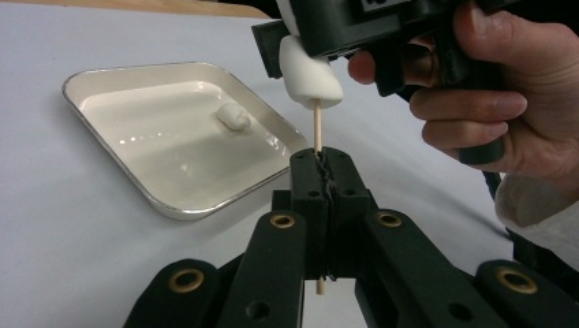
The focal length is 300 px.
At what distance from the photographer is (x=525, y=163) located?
175 millimetres

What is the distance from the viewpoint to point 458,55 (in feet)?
0.476

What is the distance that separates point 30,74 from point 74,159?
0.095 meters

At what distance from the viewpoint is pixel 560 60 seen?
0.141m

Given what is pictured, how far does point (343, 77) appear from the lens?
48.1 cm

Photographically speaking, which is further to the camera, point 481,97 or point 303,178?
point 481,97

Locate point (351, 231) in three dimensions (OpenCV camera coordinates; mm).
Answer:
(17, 19, 82)

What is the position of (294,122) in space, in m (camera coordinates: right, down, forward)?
(0.005, -0.046, 0.324)

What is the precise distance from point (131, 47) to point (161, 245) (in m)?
0.230

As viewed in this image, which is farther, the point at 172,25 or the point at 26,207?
the point at 172,25

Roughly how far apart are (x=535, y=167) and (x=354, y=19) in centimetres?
15.0

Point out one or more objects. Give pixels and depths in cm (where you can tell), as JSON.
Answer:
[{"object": "marshmallow", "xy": [310, 75], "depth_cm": 12.0}, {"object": "skewer", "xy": [316, 129]}, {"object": "pale table", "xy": [62, 239], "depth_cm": 15.2}, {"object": "square white tray", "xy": [123, 75], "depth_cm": 24.2}]

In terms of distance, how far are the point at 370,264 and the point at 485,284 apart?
0.024 meters

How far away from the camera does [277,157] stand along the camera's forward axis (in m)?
0.266

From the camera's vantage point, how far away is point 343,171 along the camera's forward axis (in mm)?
96

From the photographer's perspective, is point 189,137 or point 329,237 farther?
point 189,137

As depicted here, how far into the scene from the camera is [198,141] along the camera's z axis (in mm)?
241

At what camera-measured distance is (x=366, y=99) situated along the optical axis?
45.5cm
